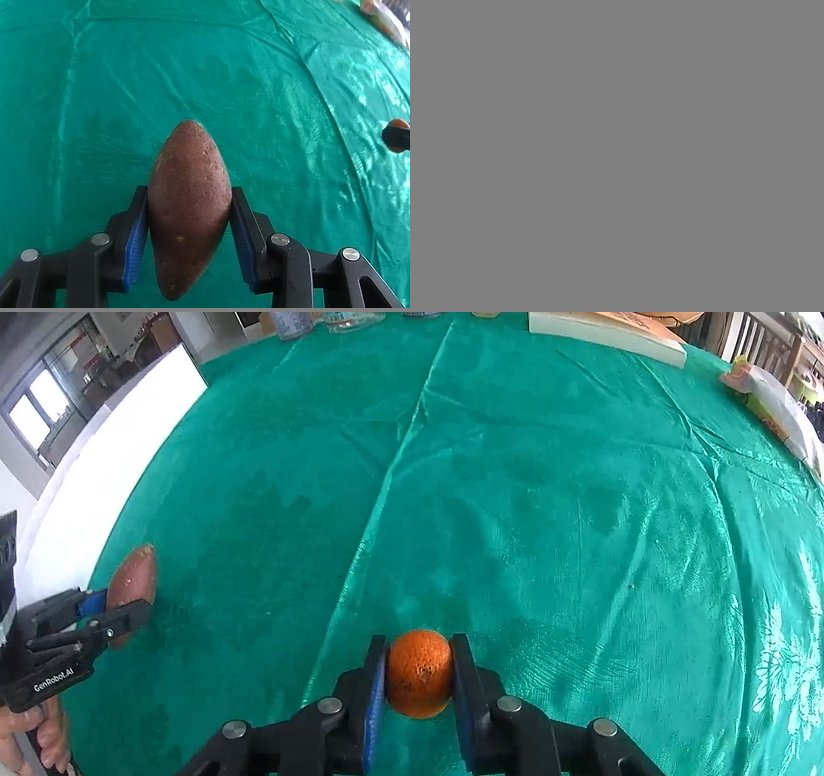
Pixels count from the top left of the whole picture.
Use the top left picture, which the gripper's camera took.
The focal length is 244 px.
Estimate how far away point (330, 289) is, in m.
0.059
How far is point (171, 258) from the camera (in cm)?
8.9
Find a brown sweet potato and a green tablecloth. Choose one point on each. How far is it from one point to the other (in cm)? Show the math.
Brown sweet potato: at (189, 204), depth ≈ 9.2 cm
Green tablecloth: at (151, 58), depth ≈ 20.3 cm
Difference in the image plane ≈ 9.6 cm
Depth difference = 20.3 - 9.2 = 11.1 cm
Straight-line distance = √(difference in the image plane² + depth difference²) = √(9.6² + 11.1²) = 14.7 cm
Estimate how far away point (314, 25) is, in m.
0.316
